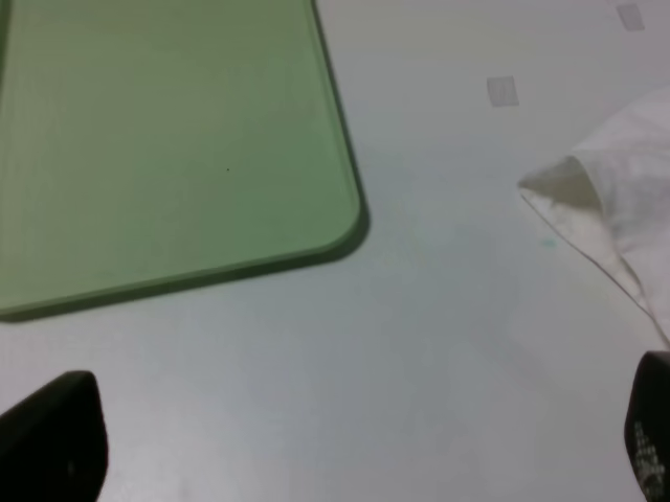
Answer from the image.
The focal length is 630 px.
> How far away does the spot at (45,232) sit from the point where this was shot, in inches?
The depth is 16.9in.
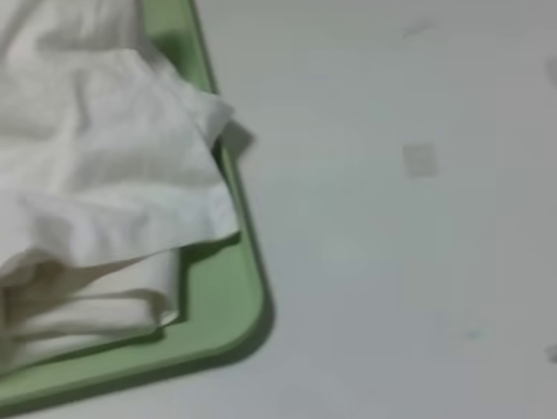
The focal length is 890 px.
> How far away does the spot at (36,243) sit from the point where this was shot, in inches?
The depth is 18.9in.
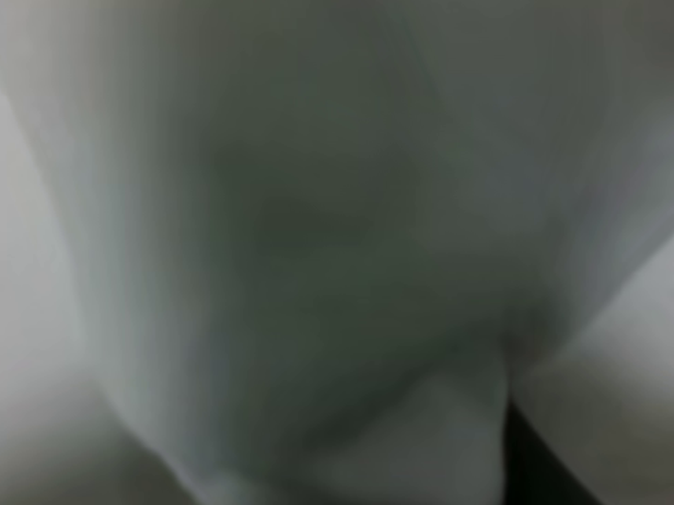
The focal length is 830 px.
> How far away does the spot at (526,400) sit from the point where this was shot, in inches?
The depth is 6.2in.
